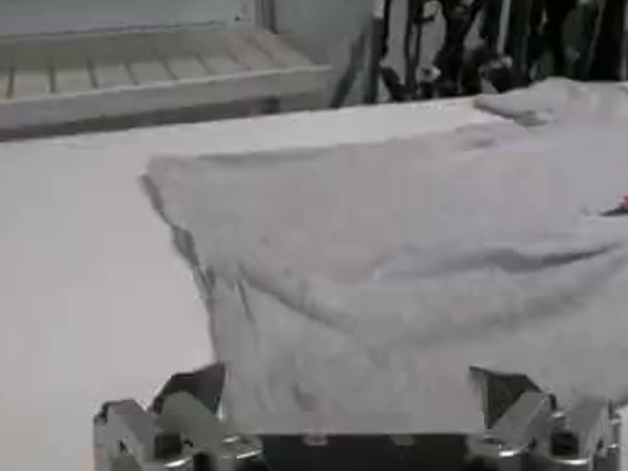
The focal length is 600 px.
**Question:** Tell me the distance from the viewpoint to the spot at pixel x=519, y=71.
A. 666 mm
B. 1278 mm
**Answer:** B

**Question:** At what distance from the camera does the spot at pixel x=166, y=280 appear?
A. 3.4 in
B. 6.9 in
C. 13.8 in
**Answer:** C

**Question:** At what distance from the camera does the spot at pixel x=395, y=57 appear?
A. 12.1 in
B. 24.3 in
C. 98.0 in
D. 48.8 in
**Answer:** D

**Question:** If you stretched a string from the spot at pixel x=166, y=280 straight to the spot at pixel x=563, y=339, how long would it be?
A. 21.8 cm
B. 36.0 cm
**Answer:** A

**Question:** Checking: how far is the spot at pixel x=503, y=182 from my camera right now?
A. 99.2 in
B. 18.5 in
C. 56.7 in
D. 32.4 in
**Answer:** B

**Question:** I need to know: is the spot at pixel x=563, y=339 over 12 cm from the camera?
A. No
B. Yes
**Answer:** B

